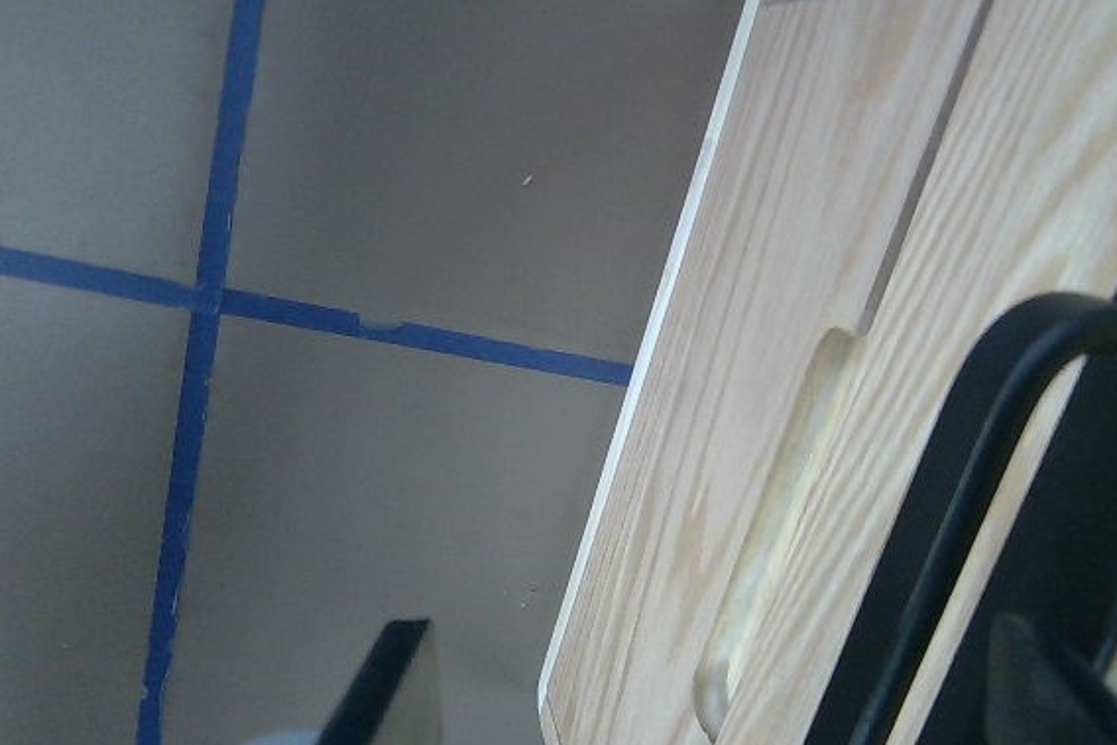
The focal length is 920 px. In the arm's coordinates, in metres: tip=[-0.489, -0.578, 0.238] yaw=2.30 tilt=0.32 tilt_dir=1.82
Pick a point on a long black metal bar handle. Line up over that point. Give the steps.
Long black metal bar handle: pixel (889, 602)
Spot straight below the gripper: (521, 324)
Offset right in the picture ≈ 0.024 m
Offset up in the picture ≈ 0.013 m (measured parallel to the ground, though from here the point appears below the landing spot)
Picture right, in the arm's axes = (cos(yaw), sin(yaw)) = (cos(2.30), sin(2.30)) = (-0.666, 0.746)
Picture up, in the arm's axes = (-sin(yaw), cos(yaw)) = (-0.746, -0.666)
Move = offset right · picture right + offset up · picture up = 0.024 · (-0.666, 0.746) + 0.013 · (-0.746, -0.666) = (-0.026, 0.009) m
Target = tip + move = (-0.489, -0.578) + (-0.026, 0.009) = (-0.515, -0.569) m
Distance to move = √((-0.026)² + 0.009²) = 0.028 m
Already lined up (within 0.02 m)? 0.028 ≥ 0.02, so no
